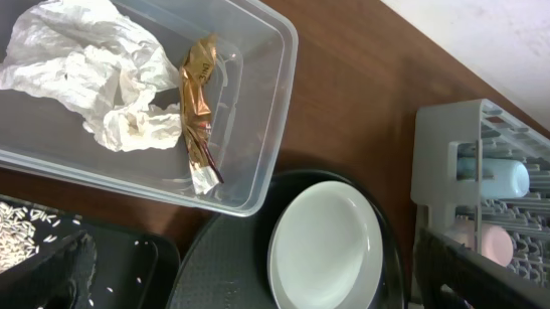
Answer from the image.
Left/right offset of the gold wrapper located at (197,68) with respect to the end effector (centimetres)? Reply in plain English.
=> I need to move sideways to line up with the gold wrapper located at (197,68), and the move is 6.0 centimetres left.
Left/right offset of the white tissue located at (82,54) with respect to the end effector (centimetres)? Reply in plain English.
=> I need to move sideways to line up with the white tissue located at (82,54), and the move is 14.0 centimetres left.
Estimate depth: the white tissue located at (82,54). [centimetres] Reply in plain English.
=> The white tissue located at (82,54) has a depth from the camera of 26.2 centimetres.
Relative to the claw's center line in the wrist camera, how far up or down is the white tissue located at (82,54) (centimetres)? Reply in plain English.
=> To bring the jaws onto the white tissue located at (82,54) vertically in the wrist view, the gripper should travel 1.3 centimetres up.
